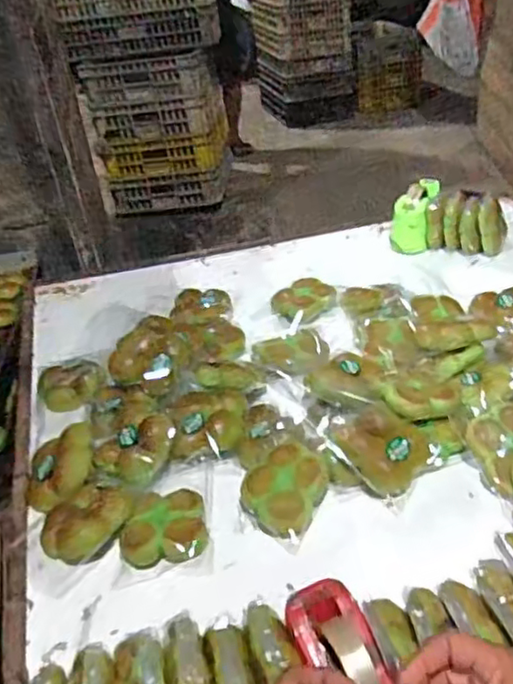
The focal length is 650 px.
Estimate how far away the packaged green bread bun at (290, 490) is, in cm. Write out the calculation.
Opposite edges: (306, 446), (262, 531)
Physical span ≈ 12.6 cm
Span in pixels = √((306 - 262)² + (531 - 446)²) = 96 px
Depth = focal length · physical span / span in pixels = 650 · 12.6 / 96 = 85.3 cm
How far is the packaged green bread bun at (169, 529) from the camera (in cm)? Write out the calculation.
Opposite edges: (119, 534), (209, 534)
Physical span ≈ 11.5 cm
Span in pixels = 209 - 119 = 90 px
Depth = focal length · physical span / span in pixels = 650 · 11.5 / 90 = 83.1 cm
